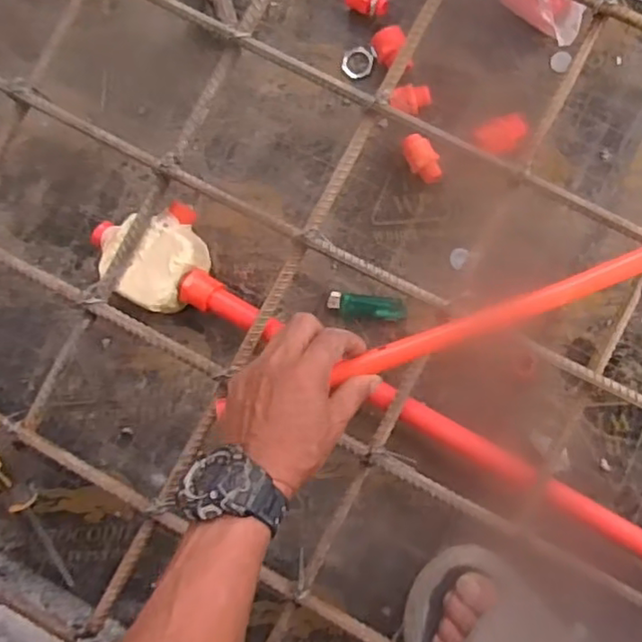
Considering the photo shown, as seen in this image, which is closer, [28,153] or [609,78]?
[609,78]

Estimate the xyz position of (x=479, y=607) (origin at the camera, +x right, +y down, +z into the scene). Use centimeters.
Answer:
(13.7, 24.2, 53.9)

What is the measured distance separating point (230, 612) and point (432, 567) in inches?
8.54

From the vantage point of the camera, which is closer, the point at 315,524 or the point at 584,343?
the point at 584,343

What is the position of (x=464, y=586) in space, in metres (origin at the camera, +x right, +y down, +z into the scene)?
(0.125, 0.226, 0.543)

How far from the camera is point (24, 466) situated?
2.272 ft

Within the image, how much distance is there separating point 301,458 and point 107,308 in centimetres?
28.1

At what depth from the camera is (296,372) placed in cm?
47.5

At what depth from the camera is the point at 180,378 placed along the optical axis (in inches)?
27.26

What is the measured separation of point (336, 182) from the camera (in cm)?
60.4

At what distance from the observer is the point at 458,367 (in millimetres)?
633

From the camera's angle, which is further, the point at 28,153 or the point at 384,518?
the point at 28,153

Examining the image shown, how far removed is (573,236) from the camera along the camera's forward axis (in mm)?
598

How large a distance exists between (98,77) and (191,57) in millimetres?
113

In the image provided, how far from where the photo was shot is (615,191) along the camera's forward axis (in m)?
0.59

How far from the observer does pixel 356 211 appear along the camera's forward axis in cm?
64.6

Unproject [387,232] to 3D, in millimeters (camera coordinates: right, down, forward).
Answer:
(70, -93, 646)

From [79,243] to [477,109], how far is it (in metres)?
0.45

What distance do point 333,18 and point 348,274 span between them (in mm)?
274

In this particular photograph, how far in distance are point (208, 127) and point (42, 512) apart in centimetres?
42.6

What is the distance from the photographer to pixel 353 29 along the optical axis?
0.66m
